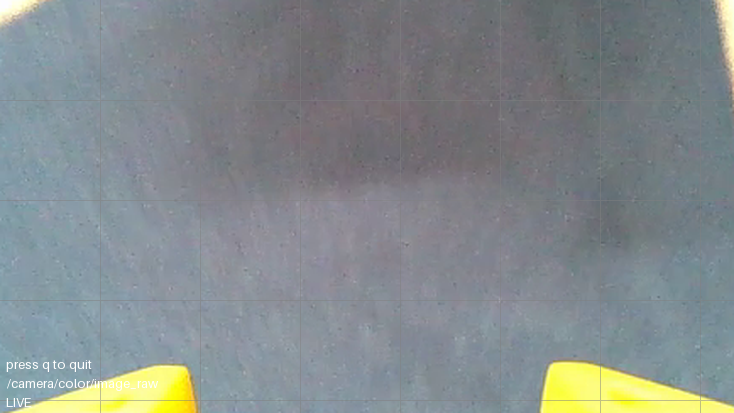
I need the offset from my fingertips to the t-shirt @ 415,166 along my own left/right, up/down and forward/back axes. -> right by 9 millimetres, up by 16 millimetres, forward by 39 millimetres
